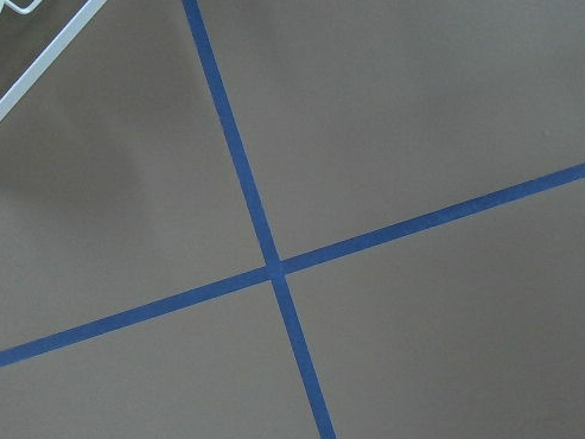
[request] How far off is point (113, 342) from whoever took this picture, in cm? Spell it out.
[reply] thirty-seven centimetres
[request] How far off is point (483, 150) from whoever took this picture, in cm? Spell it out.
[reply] thirty-seven centimetres
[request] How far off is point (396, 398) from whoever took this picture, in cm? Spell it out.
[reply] thirty-six centimetres
